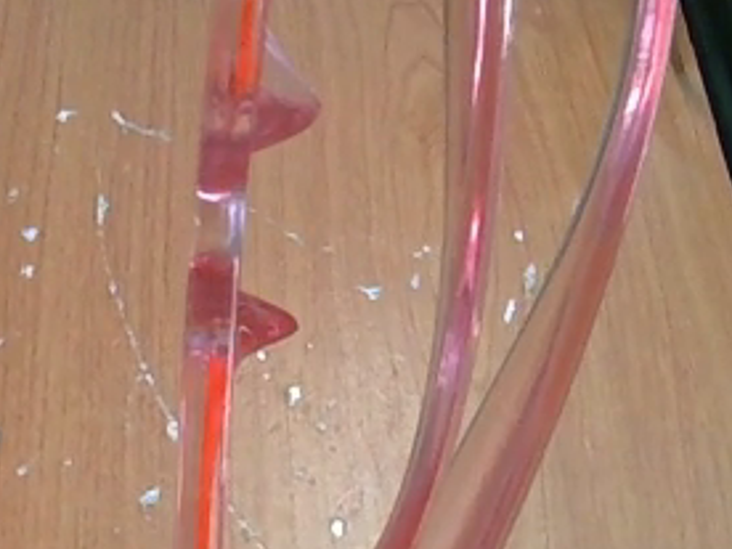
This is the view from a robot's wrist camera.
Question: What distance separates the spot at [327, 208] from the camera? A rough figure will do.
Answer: 35 cm

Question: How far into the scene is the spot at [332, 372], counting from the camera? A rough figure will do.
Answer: 32 cm

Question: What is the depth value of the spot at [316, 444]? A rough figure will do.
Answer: 31 cm

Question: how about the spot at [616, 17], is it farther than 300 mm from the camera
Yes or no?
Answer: Yes

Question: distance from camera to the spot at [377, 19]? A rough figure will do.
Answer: 40 cm

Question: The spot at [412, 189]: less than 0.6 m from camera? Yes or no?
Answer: Yes

